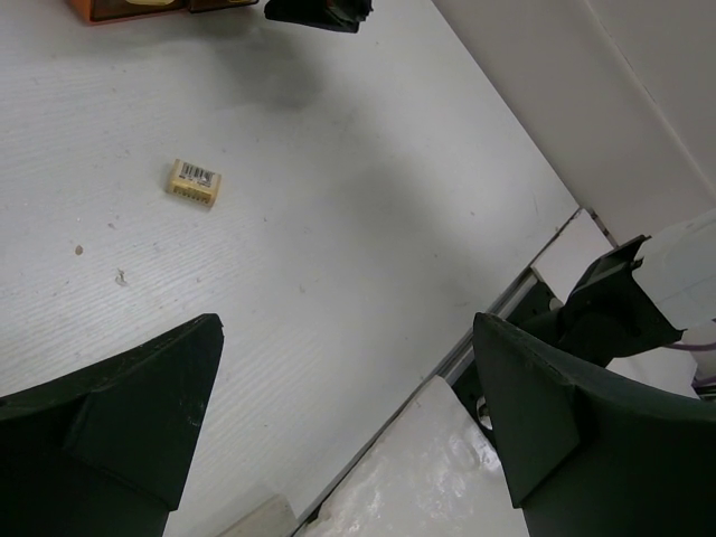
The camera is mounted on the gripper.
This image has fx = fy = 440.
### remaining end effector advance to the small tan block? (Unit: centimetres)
Approximately 16 cm

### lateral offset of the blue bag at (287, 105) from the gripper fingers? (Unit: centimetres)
I don't see any blue bag in this image.

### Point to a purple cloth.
There isn't a purple cloth in this view.

